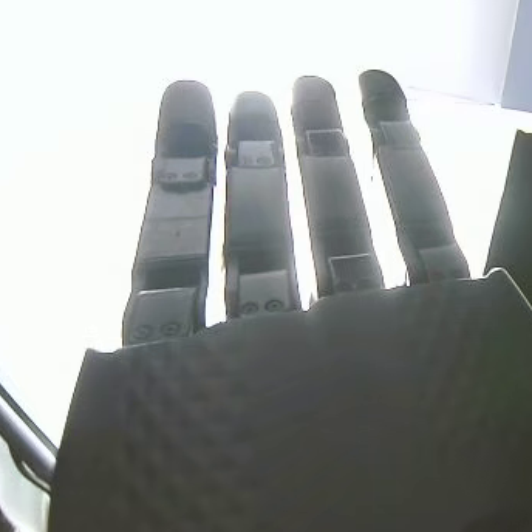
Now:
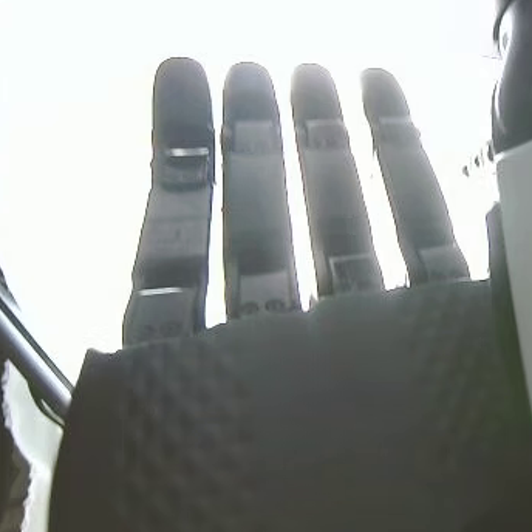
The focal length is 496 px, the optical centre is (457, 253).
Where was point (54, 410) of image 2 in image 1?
[38, 473]
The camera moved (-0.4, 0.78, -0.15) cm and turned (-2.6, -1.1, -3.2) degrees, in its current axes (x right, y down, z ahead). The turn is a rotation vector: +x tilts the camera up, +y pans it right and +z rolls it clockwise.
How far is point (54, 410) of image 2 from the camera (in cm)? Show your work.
Same point in image 1: (38, 473)
Lens distortion: too large to triangulate
Estimated depth ≈ 29.6 cm
